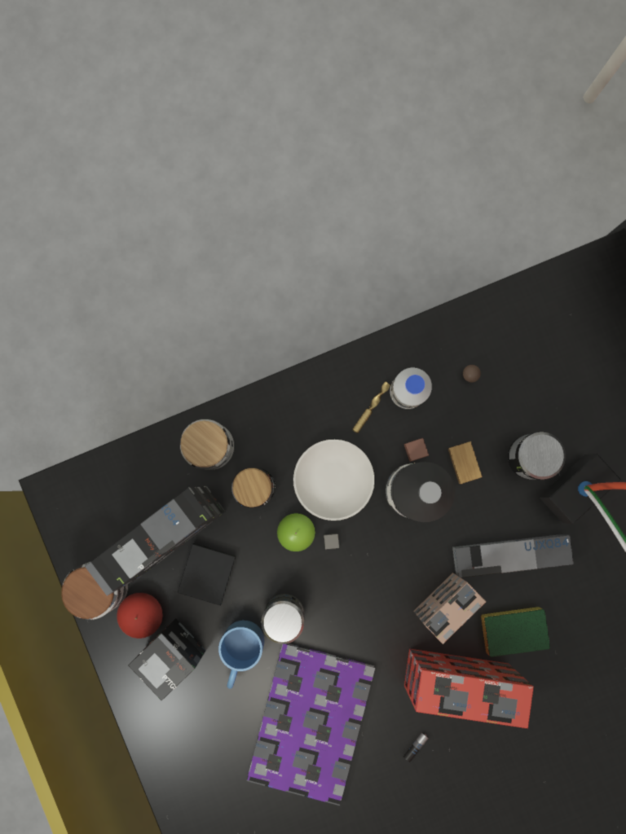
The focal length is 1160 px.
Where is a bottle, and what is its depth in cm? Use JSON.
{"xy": [411, 388], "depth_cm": 180.1}
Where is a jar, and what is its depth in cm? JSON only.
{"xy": [253, 487], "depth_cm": 178.7}
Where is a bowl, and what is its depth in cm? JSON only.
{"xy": [333, 480], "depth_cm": 192.3}
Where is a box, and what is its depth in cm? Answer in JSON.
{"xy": [468, 688], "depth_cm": 169.4}
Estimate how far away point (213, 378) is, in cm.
265.7
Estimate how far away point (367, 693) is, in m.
1.89
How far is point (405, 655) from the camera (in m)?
1.91
